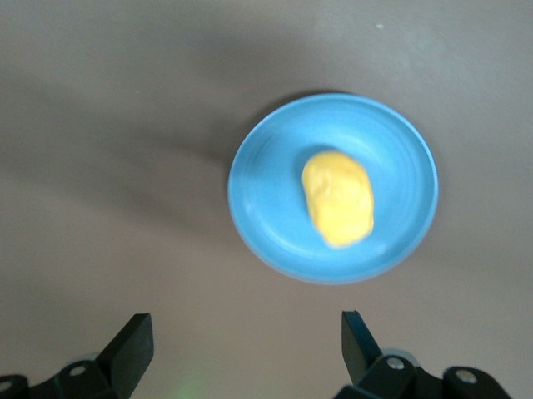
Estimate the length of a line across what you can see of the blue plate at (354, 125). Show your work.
Physical size ≈ 19.6 cm
Edge pixels: (228, 188), (437, 188)
Size in the image = 437 − 228 = 209 px
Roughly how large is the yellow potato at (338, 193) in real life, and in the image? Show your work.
Physical size ≈ 8.8 cm
Edge pixels: (330, 151), (349, 245)
Size in the image = √((349 − 330)² + (245 − 151)²) = 96 px
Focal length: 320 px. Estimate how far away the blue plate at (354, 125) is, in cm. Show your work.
Distance from the camera = focal length × physical size / size in the image = 320 × 19.6 / 209 = 30.0 cm
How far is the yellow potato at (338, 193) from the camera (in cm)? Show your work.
Distance from the camera = focal length × physical size / size in the image = 320 × 8.8 / 96 = 29.3 cm
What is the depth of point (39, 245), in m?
0.423
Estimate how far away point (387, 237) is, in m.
0.329
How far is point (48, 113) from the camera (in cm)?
34.2
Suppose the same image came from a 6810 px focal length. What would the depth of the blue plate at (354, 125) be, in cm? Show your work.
Distance from the camera = focal length × physical size / size in the image = 6810 × 19.6 / 209 = 638.6 cm
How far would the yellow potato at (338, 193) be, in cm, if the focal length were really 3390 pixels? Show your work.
Distance from the camera = focal length × physical size / size in the image = 3390 × 8.8 / 96 = 310.8 cm
